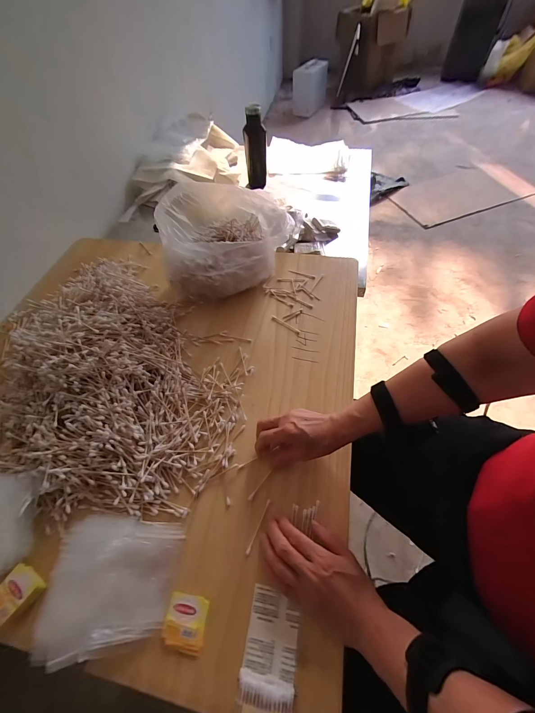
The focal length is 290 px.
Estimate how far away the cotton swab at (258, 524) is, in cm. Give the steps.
Edge pixels: (270, 499), (246, 556)
Physical size ~ 8.5 cm
Apparent size = sqrt((270 - 246)**2 + (556 - 499)**2) = 62 px
Depth = focal length * physical size / apparent size = 290 * 8.5 / 62 = 39.8 cm
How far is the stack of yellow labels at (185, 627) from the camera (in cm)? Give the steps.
Edge pixels: (192, 594), (180, 653)
Physical size ~ 7.2 cm
Apparent size = sqrt((192 - 180)**2 + (653 - 594)**2) = 60 px
Depth = focal length * physical size / apparent size = 290 * 7.2 / 60 = 34.8 cm
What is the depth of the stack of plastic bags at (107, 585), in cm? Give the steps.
Edge pixels: (95, 515), (51, 672)
Physical size ~ 20.4 cm
Apparent size = sqrt((95 - 51)**2 + (672 - 515)**2) = 163 px
Depth = focal length * physical size / apparent size = 290 * 20.4 / 163 = 36.3 cm
